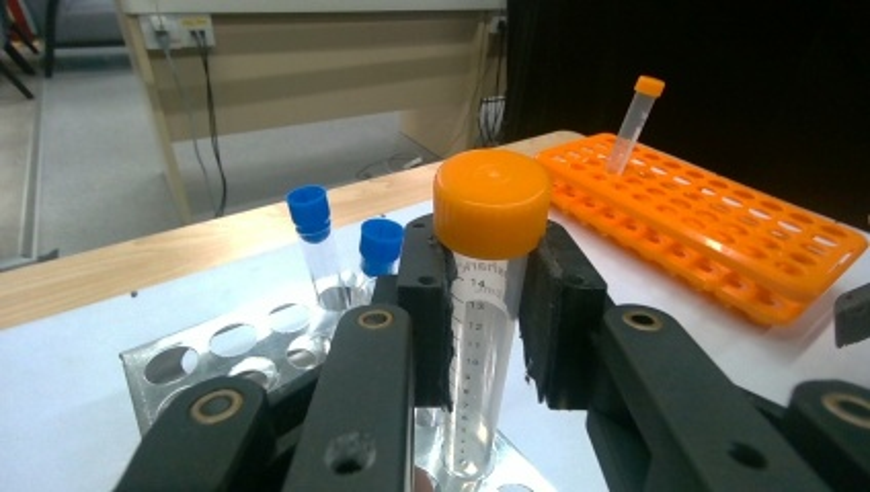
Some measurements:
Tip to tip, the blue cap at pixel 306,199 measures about 0.9 in.
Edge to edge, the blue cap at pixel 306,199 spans 0.6 in.
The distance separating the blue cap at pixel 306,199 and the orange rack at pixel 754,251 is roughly 12.4 in.
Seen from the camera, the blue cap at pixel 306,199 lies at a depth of 6.8 in.
